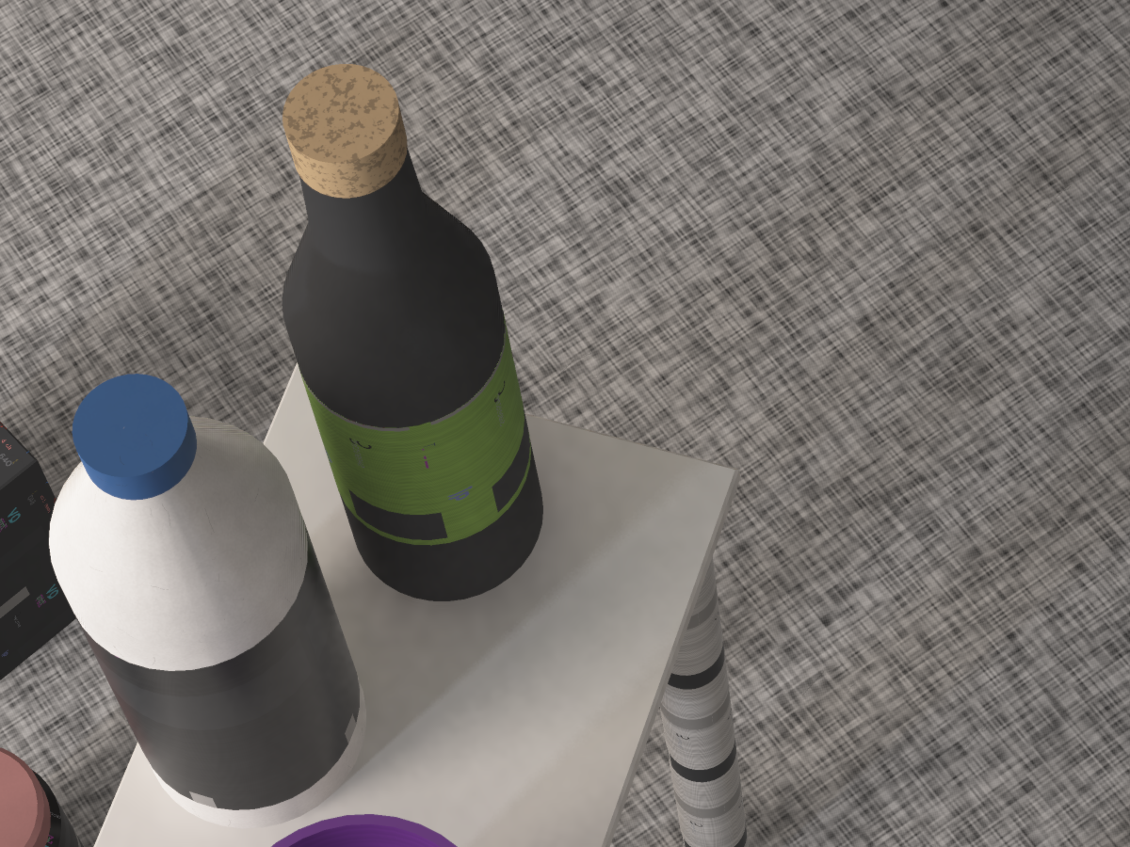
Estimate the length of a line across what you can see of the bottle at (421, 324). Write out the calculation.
Physical size ≈ 5.9 cm
Edge pixels: (297, 362), (500, 301)
Size in pixels = sqrt((500 - 297)^2 + (362 - 301)^2) = 212 px
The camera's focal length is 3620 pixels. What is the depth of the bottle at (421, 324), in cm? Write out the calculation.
Depth = focal length * physical size / size in pixels = 3620 * 5.9 / 212 = 100.7 cm
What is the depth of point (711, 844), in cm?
132.4
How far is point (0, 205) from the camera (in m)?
1.54
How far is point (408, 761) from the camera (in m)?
1.09
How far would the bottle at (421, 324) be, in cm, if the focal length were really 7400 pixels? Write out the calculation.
Depth = focal length * physical size / size in pixels = 7400 * 5.9 / 212 = 205.9 cm
